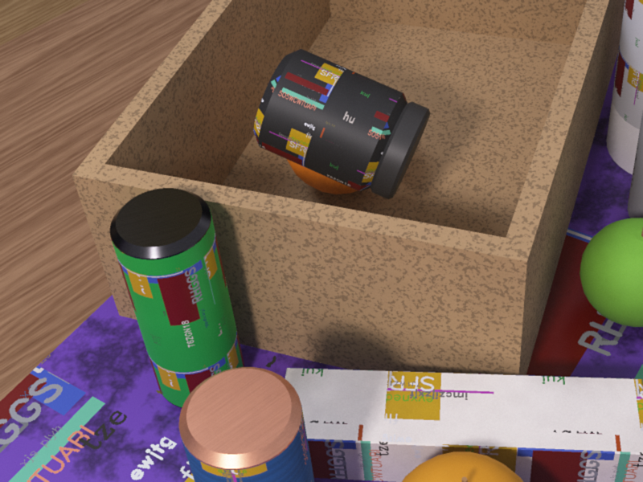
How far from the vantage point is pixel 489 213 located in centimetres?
69.9

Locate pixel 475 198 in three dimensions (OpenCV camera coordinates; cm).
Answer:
(10.7, -2.9, 71.0)

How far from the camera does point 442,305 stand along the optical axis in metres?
0.55

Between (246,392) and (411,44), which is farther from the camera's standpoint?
(411,44)

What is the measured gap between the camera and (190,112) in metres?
0.68

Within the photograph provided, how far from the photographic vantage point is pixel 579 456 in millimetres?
521

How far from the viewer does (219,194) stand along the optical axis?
1.830 feet

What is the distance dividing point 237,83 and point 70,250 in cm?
16.8

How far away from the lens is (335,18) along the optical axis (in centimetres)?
89.3

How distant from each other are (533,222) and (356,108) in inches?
5.43

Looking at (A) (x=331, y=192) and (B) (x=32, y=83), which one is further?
(B) (x=32, y=83)

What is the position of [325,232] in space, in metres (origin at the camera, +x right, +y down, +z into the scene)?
(0.002, -0.004, 0.539)

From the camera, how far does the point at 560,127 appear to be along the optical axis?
0.57m

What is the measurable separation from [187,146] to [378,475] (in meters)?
0.26

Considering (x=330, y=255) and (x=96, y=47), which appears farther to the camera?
(x=96, y=47)

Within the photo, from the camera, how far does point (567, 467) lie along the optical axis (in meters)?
0.53

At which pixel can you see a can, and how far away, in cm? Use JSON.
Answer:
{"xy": [177, 288], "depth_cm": 52.8}

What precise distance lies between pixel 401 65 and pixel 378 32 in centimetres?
5.4
